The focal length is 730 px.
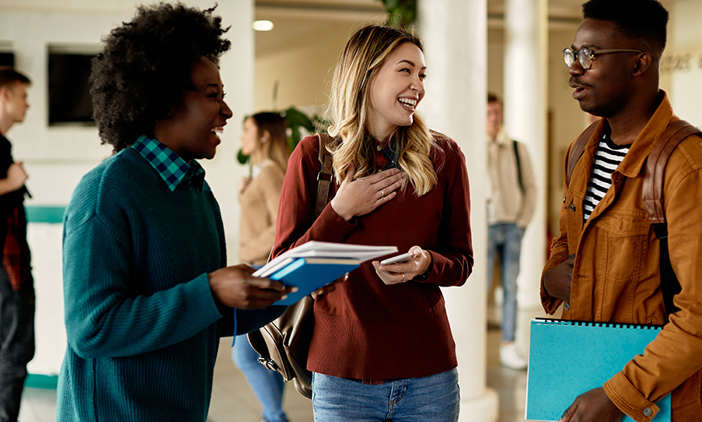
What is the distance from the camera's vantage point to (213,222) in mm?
1592

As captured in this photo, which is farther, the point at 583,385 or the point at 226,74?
the point at 226,74

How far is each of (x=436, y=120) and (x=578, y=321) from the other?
2545mm

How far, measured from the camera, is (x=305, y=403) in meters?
4.86

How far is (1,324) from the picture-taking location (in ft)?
12.7

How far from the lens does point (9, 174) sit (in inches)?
153

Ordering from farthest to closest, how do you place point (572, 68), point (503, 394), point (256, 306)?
point (503, 394) > point (572, 68) > point (256, 306)

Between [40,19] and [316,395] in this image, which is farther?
[40,19]

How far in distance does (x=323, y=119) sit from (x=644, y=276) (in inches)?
40.5

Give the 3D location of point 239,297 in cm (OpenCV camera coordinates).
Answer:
(-20, 16, 131)

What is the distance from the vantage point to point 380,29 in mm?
2020

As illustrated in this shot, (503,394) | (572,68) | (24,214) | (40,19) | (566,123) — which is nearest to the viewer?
(572,68)

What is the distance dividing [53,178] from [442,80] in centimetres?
484

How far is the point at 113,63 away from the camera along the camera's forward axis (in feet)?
4.66

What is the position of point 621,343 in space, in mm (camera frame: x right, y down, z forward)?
(565, 277, 1529)

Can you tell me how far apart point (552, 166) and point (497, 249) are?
7056 millimetres

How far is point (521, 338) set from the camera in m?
6.83

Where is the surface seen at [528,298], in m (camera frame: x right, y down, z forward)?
(2.06, 1.02, 8.48)

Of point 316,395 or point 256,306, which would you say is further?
point 316,395

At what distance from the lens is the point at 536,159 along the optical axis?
8446 mm

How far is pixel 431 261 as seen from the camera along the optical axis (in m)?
1.86

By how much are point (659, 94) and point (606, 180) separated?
22 cm

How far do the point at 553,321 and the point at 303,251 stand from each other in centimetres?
66
